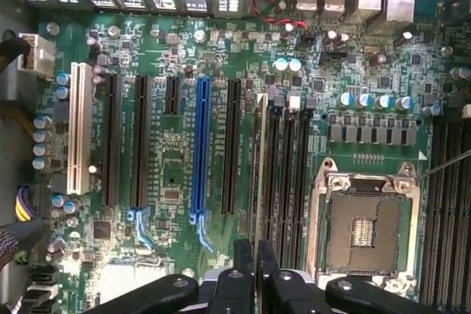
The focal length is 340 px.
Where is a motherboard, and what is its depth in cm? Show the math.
Pixel: (192, 134)
Endpoints: (34, 165), (431, 147)
Apparent size = sqrt((431 - 34)**2 + (165 - 147)**2) = 397 px
Actual size ~ 27.0 cm
Distance from the camera = focal length * actual size / apparent size = 340 * 27.0 / 397 = 23.1 cm
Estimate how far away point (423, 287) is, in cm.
23.7
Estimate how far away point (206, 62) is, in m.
0.231
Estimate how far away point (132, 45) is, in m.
0.230
